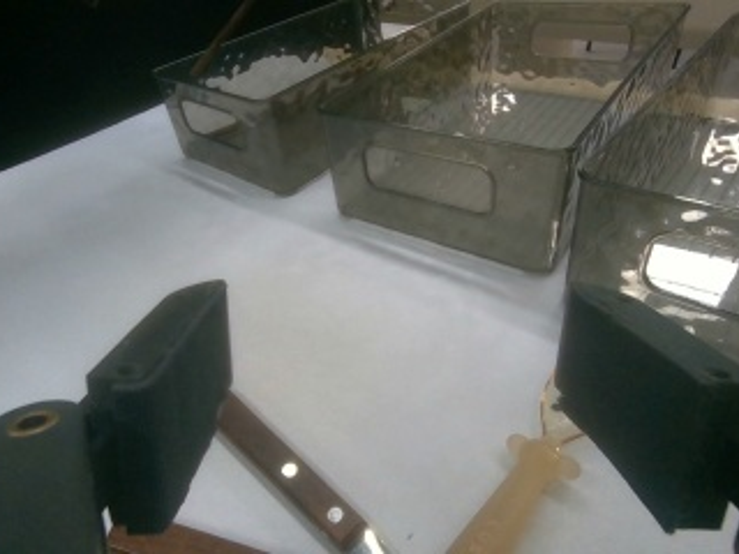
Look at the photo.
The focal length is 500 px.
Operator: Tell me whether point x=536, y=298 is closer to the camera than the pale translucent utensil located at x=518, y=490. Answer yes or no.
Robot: no
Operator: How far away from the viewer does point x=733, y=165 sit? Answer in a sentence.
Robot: The distance between the lens and point x=733, y=165 is 34.9 centimeters.
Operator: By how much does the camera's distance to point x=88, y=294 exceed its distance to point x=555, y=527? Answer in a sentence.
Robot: Point x=88, y=294 is more remote from the camera than point x=555, y=527 by 13.4 centimeters.
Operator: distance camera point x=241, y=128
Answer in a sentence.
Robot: Measured from the camera, point x=241, y=128 is 36.1 centimeters away.
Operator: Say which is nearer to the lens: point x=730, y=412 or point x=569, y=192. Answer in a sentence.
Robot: Comparing point x=730, y=412 and point x=569, y=192, the smaller distance from the camera belongs to point x=730, y=412.
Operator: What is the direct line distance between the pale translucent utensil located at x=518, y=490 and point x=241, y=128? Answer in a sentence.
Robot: The Euclidean distance from the pale translucent utensil located at x=518, y=490 to point x=241, y=128 measures 29.6 centimeters.
